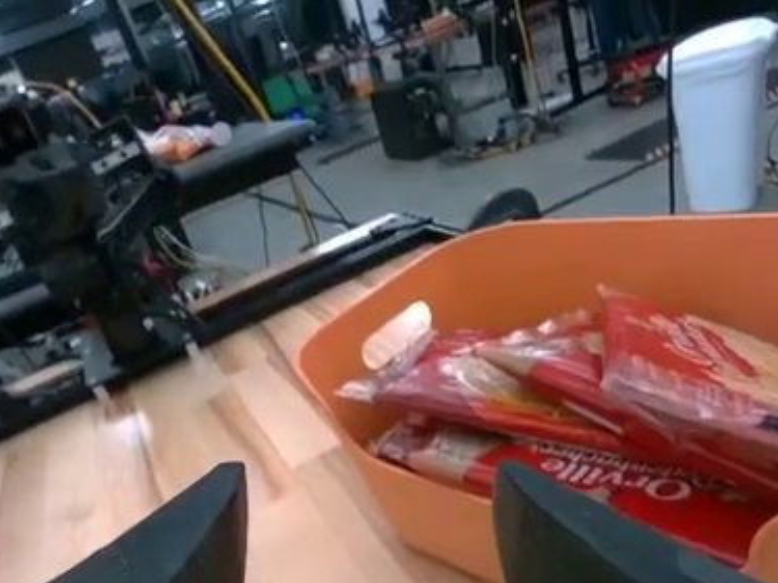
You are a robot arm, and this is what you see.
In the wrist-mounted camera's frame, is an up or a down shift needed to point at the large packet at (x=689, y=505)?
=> Down in the wrist-cam view.
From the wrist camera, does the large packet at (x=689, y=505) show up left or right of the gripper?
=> Easy: right.
